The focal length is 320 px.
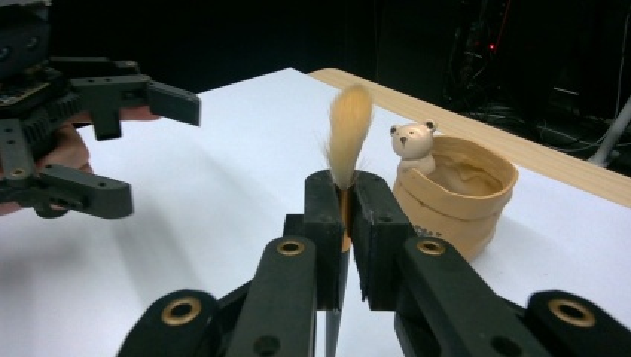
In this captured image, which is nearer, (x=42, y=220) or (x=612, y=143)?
(x=42, y=220)

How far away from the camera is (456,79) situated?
1722 millimetres

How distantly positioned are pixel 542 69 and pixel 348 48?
940mm

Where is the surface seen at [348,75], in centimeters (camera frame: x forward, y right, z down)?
(63.6, 6.7, -20.2)

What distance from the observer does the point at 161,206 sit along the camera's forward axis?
1.046ft

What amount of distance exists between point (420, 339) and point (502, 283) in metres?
0.210

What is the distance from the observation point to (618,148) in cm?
140.8

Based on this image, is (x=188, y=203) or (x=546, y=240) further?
(x=188, y=203)

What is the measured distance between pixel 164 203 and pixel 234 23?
3.291 ft

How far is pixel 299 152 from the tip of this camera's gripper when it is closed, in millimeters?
277

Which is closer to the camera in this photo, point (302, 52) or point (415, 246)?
point (415, 246)

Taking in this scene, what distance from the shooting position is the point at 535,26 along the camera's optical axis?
1.530m

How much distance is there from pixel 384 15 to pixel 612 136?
1.029 metres

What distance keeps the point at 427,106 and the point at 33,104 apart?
48.4cm

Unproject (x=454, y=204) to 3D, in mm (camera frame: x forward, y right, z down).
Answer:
(204, 88, 17)

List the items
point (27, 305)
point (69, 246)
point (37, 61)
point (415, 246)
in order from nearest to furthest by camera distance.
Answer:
point (415, 246)
point (37, 61)
point (27, 305)
point (69, 246)

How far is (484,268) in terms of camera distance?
0.246m

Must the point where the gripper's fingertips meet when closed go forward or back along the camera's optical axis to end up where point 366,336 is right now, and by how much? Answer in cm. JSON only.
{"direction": "forward", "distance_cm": 9.6}

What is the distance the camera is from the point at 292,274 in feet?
0.195

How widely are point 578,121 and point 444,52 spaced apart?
0.842 meters

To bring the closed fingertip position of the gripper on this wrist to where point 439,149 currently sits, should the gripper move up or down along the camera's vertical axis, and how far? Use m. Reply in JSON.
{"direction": "up", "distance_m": 0.029}

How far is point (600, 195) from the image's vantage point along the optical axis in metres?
0.332

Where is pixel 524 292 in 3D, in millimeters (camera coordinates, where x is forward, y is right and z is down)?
(229, 149, 82)

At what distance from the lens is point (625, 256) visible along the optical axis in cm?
24.9

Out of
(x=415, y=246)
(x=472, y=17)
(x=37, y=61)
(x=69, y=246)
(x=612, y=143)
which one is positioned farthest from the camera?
(x=472, y=17)

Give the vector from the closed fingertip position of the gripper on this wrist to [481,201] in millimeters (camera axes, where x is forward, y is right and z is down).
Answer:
(86, 94, 8)

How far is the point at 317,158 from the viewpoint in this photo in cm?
37.6
